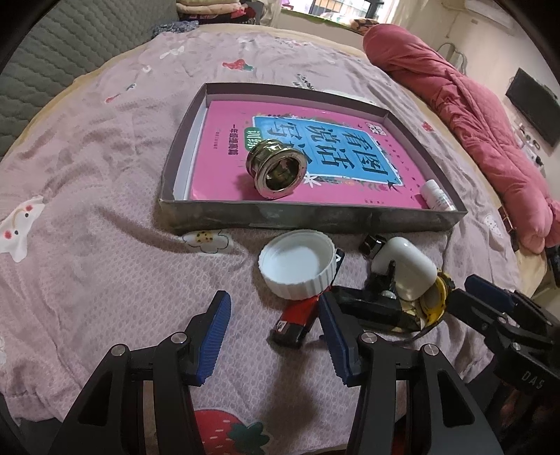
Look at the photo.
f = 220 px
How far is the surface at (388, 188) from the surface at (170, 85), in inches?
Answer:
14.7 inches
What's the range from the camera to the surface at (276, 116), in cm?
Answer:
24.9 centimetres
